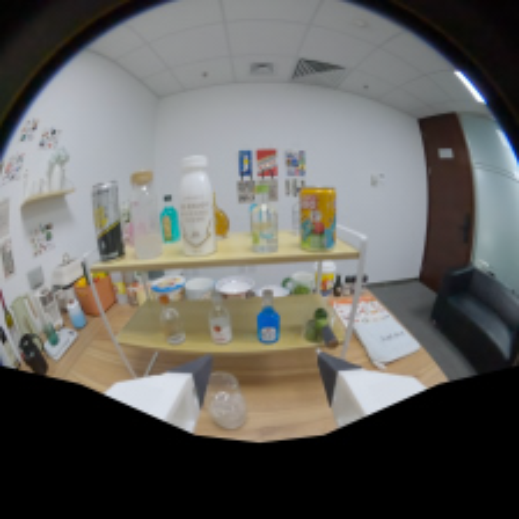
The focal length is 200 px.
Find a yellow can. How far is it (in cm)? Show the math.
Location: (316, 218)
Edge pixels: (317, 188), (317, 249)
Size in the image = 249 - 188 = 61 px
True size ~ 8.5 cm
Depth = focal length * true size / size in the image = 200 * 8.5 / 61 = 27.9 cm
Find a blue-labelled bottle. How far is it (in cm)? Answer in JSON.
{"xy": [267, 320], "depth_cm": 33.1}
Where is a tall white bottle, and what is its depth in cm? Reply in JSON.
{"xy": [198, 207], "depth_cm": 26.7}
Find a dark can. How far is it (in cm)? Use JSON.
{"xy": [107, 221], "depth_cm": 26.6}
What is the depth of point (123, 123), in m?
1.100
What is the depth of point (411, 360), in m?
0.393
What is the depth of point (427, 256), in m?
2.181
